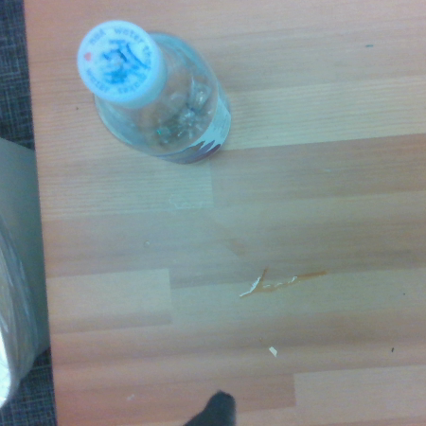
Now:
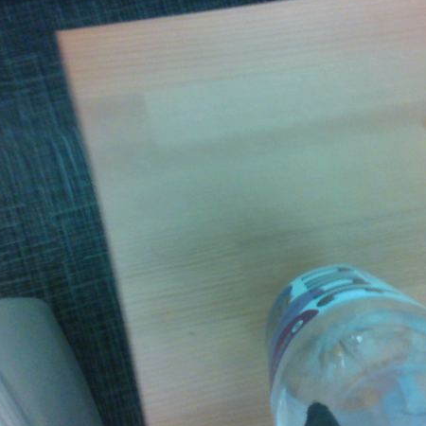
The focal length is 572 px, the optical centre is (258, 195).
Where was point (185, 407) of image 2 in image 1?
[67, 160]
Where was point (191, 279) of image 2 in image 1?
hidden
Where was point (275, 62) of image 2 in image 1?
out of view
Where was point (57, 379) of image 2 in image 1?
hidden
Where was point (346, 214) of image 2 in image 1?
[202, 29]
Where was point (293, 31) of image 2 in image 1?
out of view
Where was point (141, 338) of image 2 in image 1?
[39, 106]
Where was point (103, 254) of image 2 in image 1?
hidden
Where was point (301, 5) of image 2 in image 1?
out of view
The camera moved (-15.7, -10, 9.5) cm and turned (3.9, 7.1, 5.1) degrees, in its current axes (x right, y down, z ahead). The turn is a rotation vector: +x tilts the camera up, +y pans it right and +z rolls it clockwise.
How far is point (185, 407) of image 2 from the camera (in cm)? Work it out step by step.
Same point in image 1: (67, 160)
Lens distortion: small
Corrected for the turn = (67, 160) rotated by (-3.9, -7.1, -5.1) degrees = (-16, 219)
Disparity in x = -16 − 185 = -201 px
Pixels from centre = -16 − 258 = -274 px
Depth = (focal length × move right − pixels from centre × move ahead) / disparity = (572 × (-15.7) − (-274) × 9.5) / (-201) = (-8980.4 − (-2603)) / (-201) = -6377.4 / (-201) = 31.7 cm
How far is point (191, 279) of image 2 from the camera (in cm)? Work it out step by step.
Same point in image 1: hidden, so can't triangulate
Depth ≈ 32.4 cm
